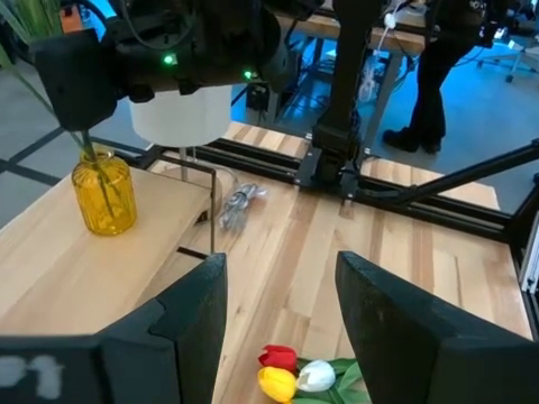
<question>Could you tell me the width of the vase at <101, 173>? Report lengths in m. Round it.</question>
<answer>0.06 meters</answer>
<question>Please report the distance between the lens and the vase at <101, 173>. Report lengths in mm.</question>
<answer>384 millimeters</answer>
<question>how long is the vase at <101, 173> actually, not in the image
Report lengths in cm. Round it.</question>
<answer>10 centimeters</answer>
